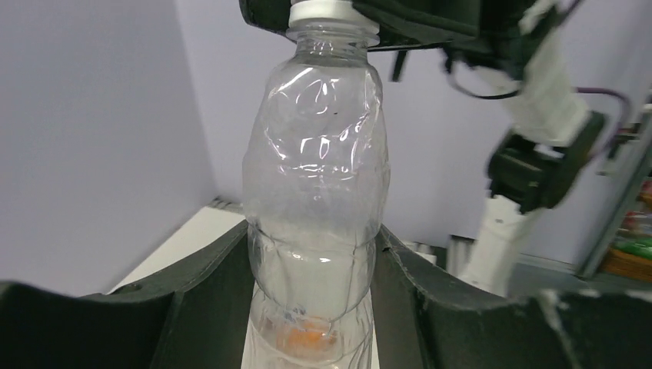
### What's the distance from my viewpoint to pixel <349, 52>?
About 102mm.

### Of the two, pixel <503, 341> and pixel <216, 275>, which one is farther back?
Pixel <216, 275> is more distant.

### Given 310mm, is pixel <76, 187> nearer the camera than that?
Nope

